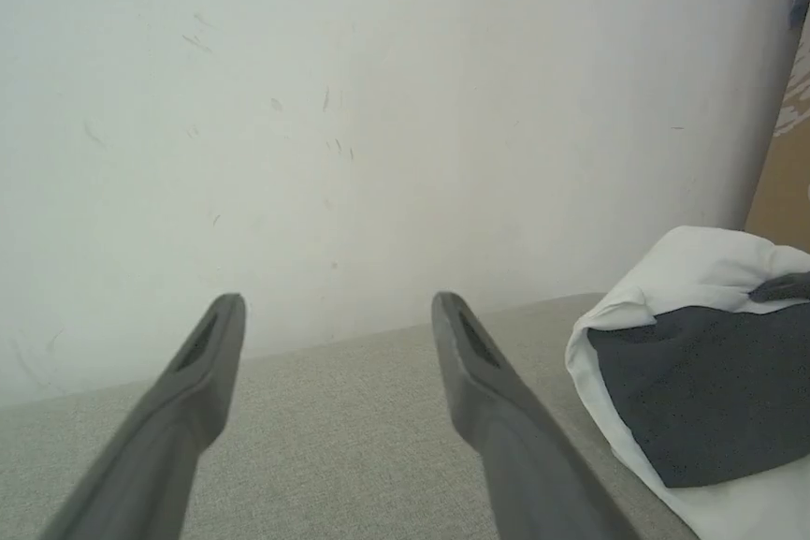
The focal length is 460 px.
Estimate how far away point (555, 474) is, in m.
0.061
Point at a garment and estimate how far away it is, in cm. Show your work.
Location: (743, 388)
Edges: (764, 314), (798, 459)
Span in the image = √((798 - 764)² + (459 - 314)²) = 149 px
Real span ≈ 8.3 cm
Depth = focal length × real span / span in the image = 460 × 8.3 / 149 = 25.6 cm
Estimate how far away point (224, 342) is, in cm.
8.6
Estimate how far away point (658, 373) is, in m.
0.294
